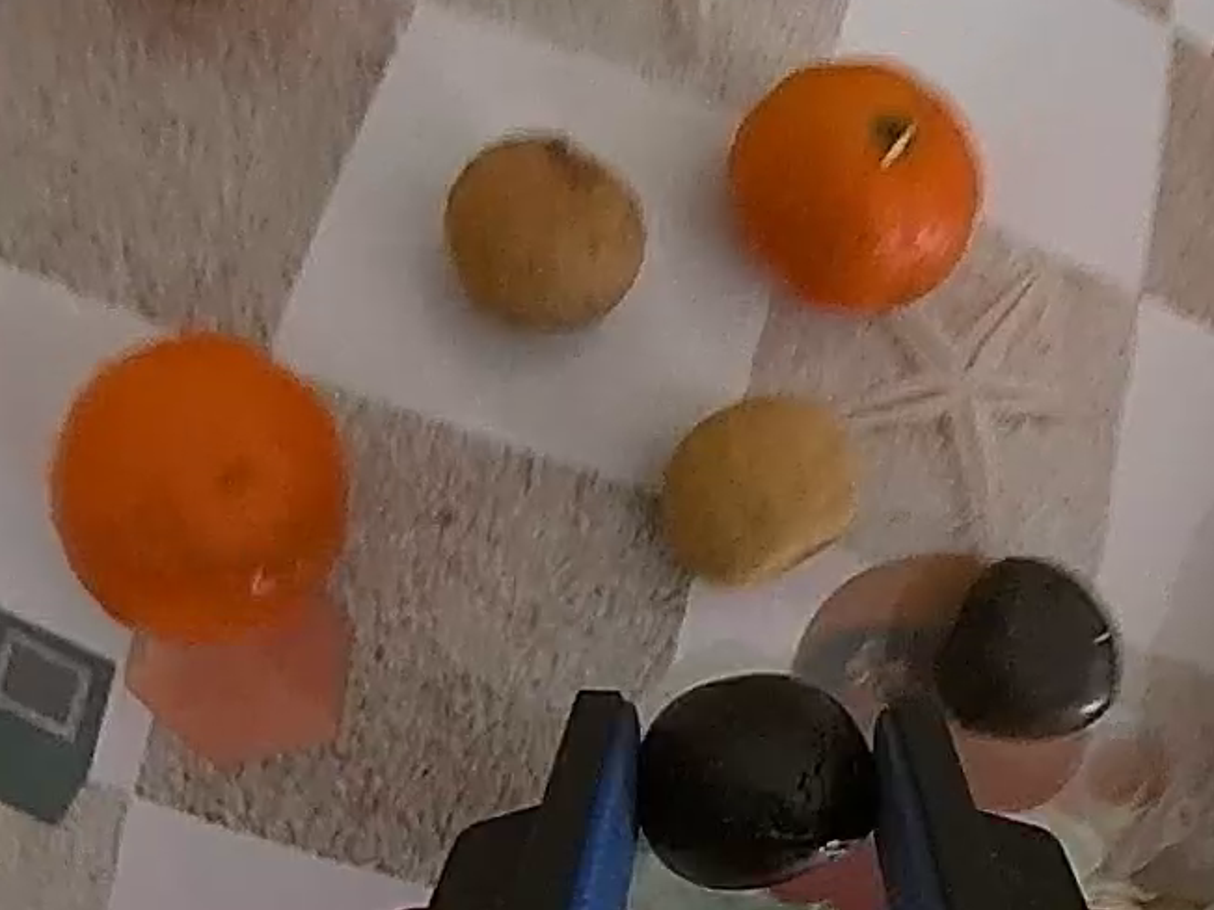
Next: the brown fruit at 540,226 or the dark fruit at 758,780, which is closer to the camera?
The dark fruit is the nearer one.
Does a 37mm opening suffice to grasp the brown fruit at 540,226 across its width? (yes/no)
Yes.
